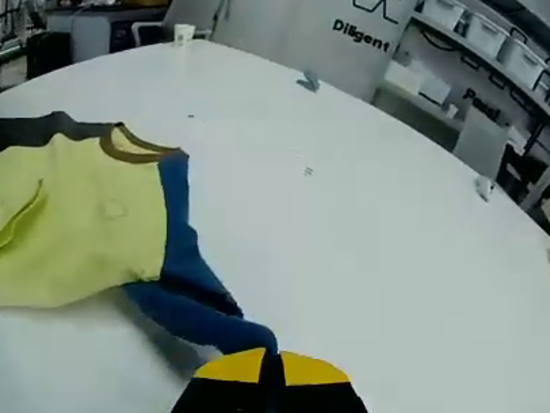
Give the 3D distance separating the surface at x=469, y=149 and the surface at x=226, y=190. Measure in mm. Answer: 1640mm
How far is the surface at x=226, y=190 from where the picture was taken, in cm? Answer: 35.0cm
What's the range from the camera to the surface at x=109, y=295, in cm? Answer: 20.7cm
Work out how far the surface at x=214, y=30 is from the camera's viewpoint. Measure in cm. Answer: 224.5cm
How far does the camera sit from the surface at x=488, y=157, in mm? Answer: 1414mm
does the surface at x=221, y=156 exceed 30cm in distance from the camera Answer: yes
